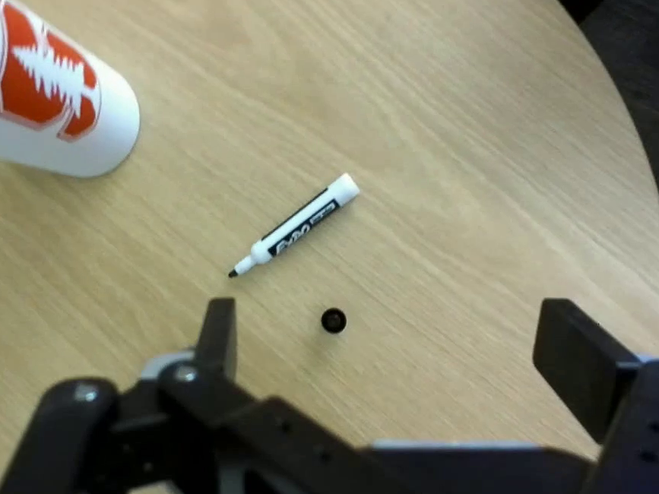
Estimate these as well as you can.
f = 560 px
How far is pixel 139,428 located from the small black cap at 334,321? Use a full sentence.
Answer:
The distance of pixel 139,428 from the small black cap at 334,321 is about 12.3 inches.
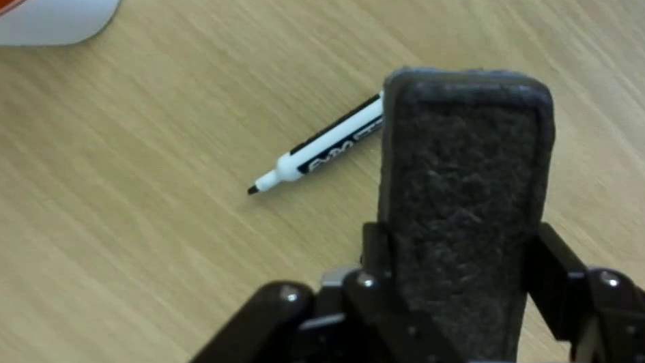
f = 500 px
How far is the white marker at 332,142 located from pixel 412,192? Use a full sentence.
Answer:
The distance of the white marker at 332,142 from pixel 412,192 is about 5.3 inches.
